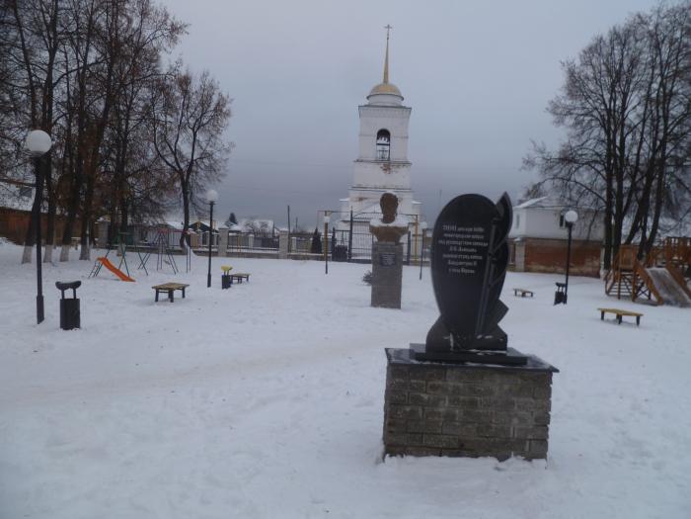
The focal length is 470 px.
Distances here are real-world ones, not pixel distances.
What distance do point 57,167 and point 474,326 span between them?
18283mm

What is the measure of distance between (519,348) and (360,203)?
31.5 m

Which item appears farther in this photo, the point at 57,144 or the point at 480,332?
the point at 57,144

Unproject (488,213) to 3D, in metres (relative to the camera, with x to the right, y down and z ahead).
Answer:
(1.24, -0.40, 4.08)

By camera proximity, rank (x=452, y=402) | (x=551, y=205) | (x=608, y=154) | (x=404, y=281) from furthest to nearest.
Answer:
(x=551, y=205), (x=608, y=154), (x=404, y=281), (x=452, y=402)

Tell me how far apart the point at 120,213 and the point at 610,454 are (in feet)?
75.8

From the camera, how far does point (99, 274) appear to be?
1616 centimetres

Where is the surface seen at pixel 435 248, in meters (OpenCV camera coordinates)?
(0.79, -0.09, 4.07)

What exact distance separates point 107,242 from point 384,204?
20.8 m

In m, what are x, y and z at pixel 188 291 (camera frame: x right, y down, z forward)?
(-4.64, 0.93, 13.80)

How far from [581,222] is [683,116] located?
8.41 meters

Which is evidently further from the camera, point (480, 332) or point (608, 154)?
point (608, 154)

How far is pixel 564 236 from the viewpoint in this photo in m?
30.9

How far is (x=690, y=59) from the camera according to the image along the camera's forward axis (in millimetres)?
22125

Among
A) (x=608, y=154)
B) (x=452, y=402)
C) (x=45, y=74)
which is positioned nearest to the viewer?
(x=452, y=402)

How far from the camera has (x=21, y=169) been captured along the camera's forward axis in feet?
55.7

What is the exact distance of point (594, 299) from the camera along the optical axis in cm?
1772

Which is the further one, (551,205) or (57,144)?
(551,205)

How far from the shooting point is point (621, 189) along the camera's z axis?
2444 centimetres

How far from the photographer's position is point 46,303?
9883 millimetres

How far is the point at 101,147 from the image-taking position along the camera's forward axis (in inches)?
738

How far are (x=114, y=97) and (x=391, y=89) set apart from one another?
83.5ft

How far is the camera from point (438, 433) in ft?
12.5
